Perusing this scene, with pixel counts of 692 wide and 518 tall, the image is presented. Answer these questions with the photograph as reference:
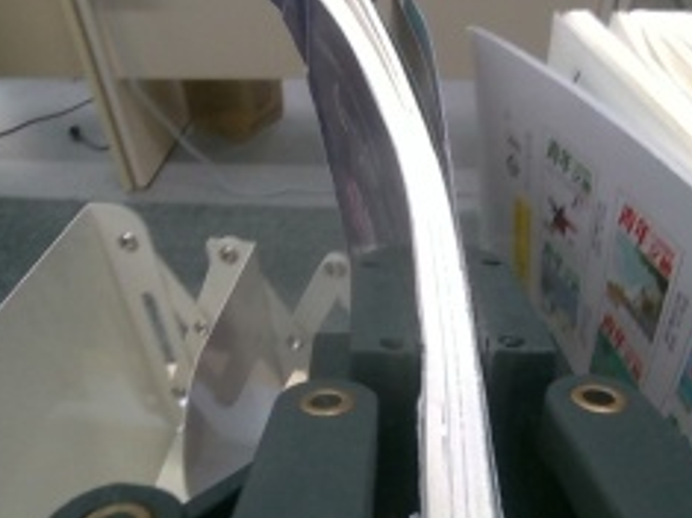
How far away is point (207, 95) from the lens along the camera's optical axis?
6.302ft

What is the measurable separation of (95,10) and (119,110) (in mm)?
255

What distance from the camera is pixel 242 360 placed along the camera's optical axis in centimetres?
28.4

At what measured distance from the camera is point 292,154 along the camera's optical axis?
74.86 inches

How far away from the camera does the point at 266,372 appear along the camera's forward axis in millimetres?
317

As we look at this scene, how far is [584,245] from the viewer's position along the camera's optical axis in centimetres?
17.2

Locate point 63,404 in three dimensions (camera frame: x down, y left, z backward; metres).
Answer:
(0.063, 0.122, -0.281)

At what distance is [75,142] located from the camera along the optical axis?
203.0 centimetres

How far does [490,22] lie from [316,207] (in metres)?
0.630

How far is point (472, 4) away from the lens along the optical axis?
136.5 centimetres

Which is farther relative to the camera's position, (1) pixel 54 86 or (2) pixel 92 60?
(1) pixel 54 86

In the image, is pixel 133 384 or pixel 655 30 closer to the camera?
pixel 655 30

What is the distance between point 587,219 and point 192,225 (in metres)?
1.567

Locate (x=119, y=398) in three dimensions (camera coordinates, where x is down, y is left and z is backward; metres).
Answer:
(0.071, 0.114, -0.328)

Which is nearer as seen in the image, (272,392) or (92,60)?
(272,392)

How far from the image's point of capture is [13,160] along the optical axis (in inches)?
77.46

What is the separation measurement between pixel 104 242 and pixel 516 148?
0.197 meters

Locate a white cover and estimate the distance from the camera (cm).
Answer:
[684,328], 13.3 cm
